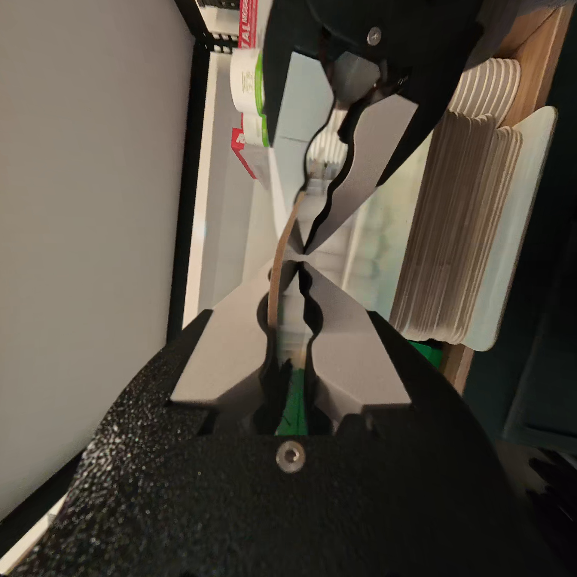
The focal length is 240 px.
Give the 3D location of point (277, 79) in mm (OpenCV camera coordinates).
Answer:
(-5, -101, 117)

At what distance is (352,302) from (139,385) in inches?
3.07

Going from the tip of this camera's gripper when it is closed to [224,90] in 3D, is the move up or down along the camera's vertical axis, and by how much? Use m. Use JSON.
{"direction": "up", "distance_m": 0.679}

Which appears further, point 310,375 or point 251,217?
point 251,217

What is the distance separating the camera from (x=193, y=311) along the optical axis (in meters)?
1.006

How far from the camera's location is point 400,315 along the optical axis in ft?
0.818

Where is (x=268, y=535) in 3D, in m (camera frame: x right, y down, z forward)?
(-0.003, 0.041, 0.040)

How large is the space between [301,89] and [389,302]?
175 mm

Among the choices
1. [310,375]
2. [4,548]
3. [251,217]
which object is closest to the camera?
[310,375]

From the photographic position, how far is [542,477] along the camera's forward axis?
0.560 metres

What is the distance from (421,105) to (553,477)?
2.756 feet

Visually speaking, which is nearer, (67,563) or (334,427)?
(67,563)

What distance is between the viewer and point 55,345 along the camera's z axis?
0.477 metres

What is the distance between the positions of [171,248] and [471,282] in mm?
861

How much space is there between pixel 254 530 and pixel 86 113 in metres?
0.670

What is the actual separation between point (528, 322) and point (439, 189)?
18.0cm

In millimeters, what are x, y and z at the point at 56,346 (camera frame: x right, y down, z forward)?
(-458, 115, 478)

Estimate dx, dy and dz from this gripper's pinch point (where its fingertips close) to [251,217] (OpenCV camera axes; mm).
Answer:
(-141, -258, 780)

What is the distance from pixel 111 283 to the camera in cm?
59.9

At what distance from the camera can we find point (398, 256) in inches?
8.64

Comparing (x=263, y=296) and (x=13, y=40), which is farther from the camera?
(x=13, y=40)

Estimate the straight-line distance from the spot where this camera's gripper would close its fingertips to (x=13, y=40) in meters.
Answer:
0.525

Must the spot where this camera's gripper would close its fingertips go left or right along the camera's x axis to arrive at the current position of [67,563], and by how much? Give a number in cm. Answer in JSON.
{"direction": "left", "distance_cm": 3.5}

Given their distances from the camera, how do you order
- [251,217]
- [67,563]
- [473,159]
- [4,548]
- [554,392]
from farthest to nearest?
[251,217]
[4,548]
[554,392]
[473,159]
[67,563]

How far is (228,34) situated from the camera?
752mm

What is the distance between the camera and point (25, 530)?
448 millimetres

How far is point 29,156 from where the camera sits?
0.369m
